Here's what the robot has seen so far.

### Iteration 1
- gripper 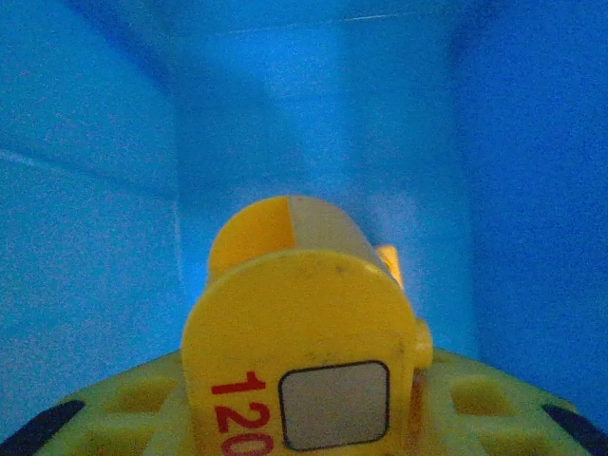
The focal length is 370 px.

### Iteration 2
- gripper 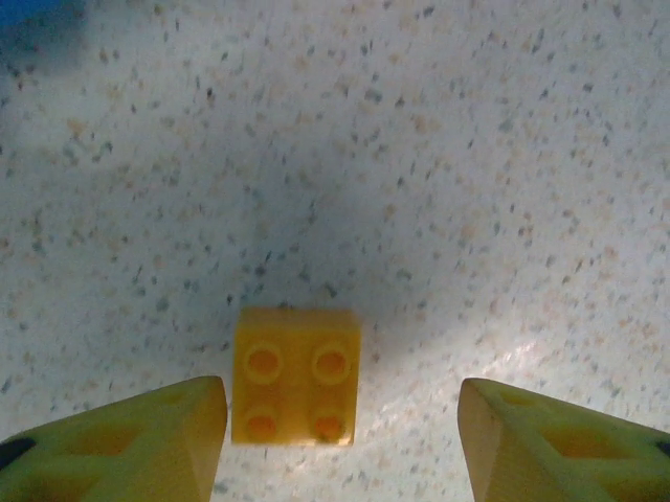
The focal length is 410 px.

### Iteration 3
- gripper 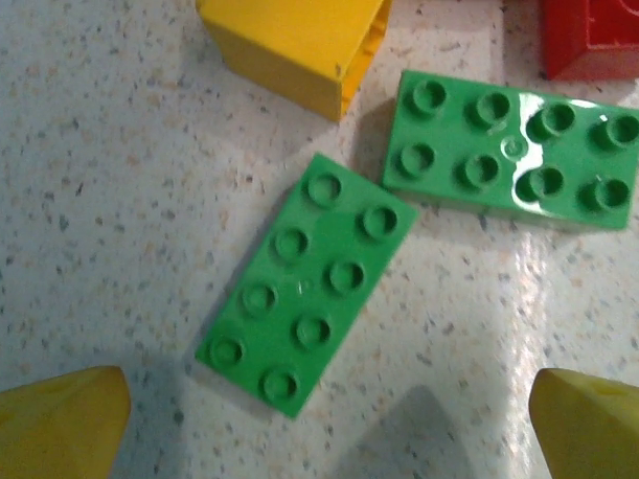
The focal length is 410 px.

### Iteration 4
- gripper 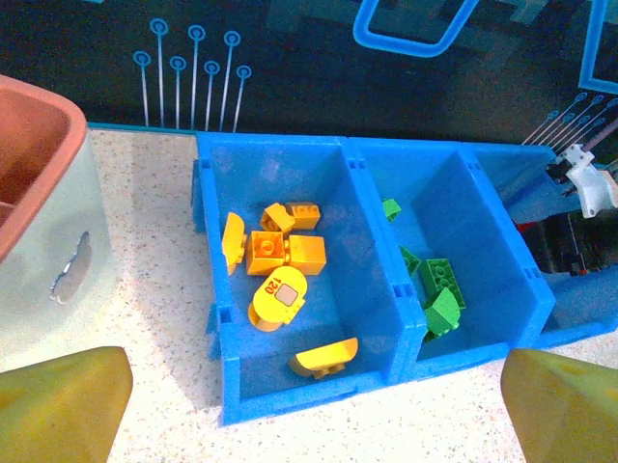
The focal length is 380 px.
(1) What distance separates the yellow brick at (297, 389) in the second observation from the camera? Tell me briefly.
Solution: 101 millimeters.
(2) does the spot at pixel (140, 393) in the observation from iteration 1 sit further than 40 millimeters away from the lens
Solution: yes
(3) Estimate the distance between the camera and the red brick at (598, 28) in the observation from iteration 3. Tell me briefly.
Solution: Looks like 100 millimeters.
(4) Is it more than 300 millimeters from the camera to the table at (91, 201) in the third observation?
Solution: no
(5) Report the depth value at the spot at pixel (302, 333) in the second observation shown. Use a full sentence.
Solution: The camera is 99 millimeters from the spot at pixel (302, 333) in the second observation shown.
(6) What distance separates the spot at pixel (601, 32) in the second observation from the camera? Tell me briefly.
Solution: Roughly 118 millimeters from the viewpoint.
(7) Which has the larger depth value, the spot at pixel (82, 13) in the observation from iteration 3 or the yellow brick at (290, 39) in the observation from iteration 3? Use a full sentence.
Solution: It would be the spot at pixel (82, 13) in the observation from iteration 3.
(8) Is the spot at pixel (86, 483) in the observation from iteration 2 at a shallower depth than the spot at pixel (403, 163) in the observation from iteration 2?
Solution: yes
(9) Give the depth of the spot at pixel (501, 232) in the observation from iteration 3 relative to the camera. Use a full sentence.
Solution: The camera is 121 millimeters from the spot at pixel (501, 232) in the observation from iteration 3.
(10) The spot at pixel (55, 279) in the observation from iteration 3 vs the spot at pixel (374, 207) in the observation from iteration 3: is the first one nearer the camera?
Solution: no
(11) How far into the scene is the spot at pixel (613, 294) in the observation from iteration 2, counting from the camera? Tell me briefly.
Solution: Its depth is about 127 millimeters.
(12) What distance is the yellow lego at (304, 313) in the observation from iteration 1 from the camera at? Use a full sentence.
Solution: The camera is 59 millimeters from the yellow lego at (304, 313) in the observation from iteration 1.
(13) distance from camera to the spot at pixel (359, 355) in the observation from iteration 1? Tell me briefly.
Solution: I'd say 61 millimeters.
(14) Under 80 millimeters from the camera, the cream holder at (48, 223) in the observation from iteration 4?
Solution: no
